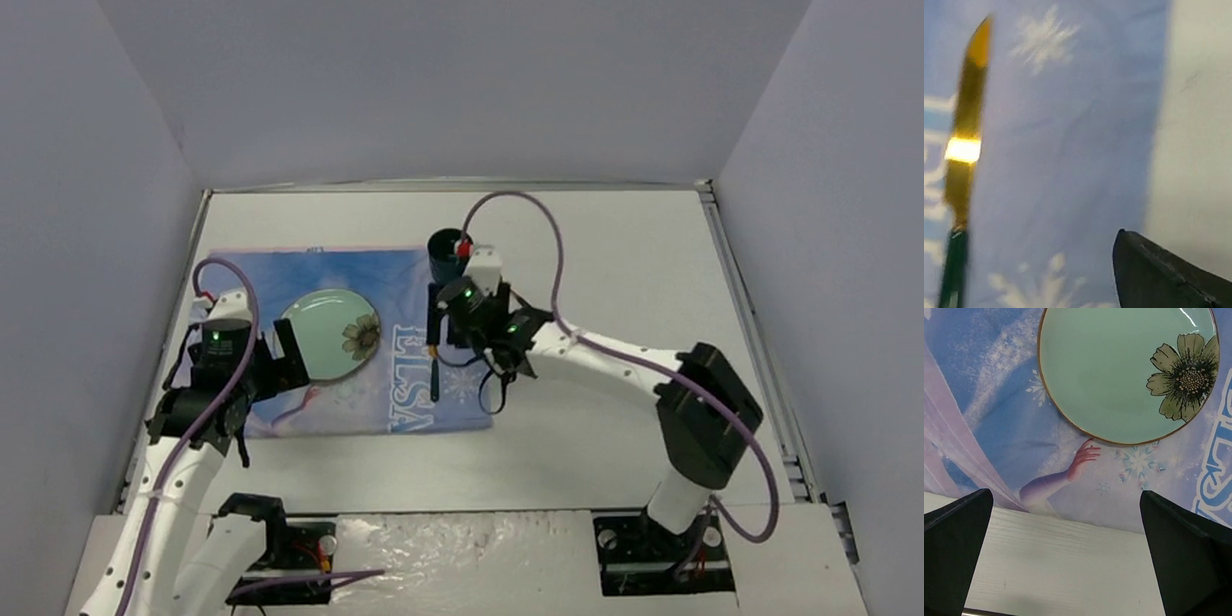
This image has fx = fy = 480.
(1) how far away is the knife at [958, 202] from the camera in this shot
Measure in millimetres. Just the number.
Solution: 248
(2) how far away is the surface at [949, 294] from the camera in this shot
Measure in millimetres. Just the number.
Solution: 244
(3) how far away is the surface at [1209, 169] from the camera in this shot
Measure in millimetres. Just the number.
Solution: 251
(4) how far away is the surface at [1219, 202] from the camera in this shot
Measure in millimetres. Just the number.
Solution: 250
